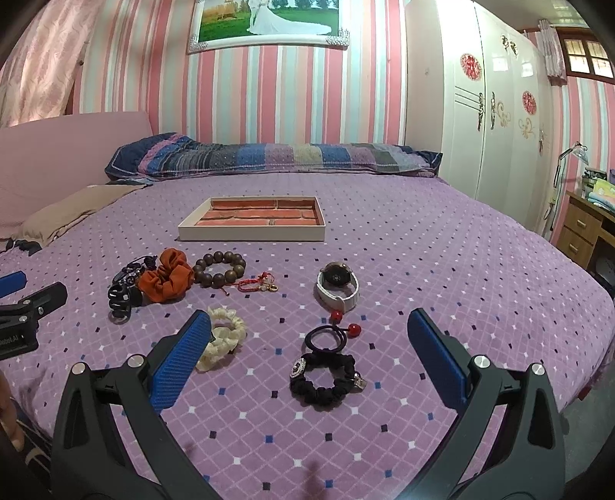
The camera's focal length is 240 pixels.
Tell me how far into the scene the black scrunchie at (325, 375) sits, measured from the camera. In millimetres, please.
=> 220
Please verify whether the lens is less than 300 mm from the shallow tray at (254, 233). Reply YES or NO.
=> NO
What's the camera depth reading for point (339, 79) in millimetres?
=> 1593
